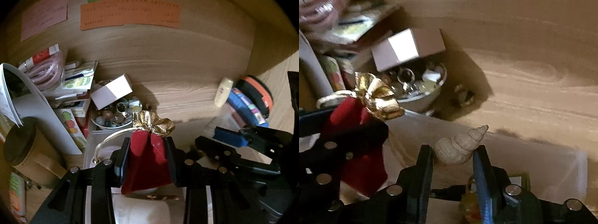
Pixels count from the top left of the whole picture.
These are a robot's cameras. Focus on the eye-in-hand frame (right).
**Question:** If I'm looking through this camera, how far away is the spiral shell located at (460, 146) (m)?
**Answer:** 0.113 metres.

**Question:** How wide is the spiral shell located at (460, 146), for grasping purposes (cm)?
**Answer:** 1.7 centimetres.

